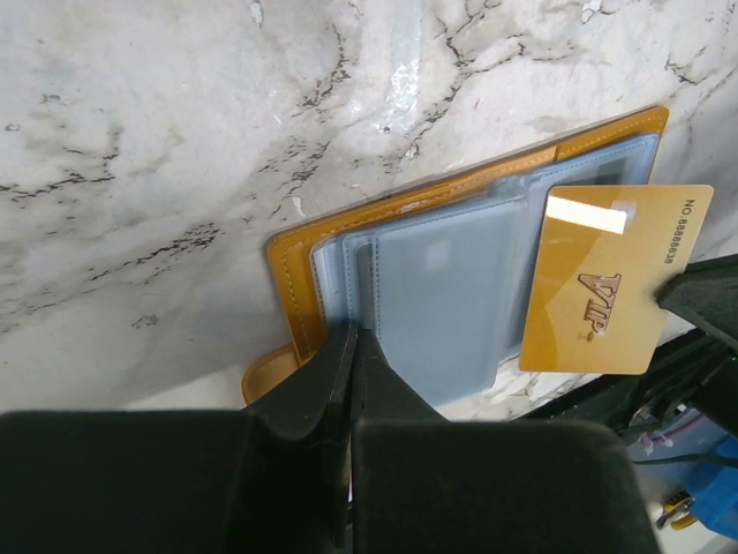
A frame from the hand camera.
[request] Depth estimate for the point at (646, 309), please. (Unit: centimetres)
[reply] 17.7
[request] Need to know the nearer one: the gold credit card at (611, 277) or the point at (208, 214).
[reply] point at (208, 214)
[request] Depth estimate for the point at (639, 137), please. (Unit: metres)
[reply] 0.165
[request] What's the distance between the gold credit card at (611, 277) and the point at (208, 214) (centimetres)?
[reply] 14.6
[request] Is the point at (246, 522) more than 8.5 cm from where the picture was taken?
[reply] No.
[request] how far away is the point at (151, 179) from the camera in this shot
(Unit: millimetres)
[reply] 101
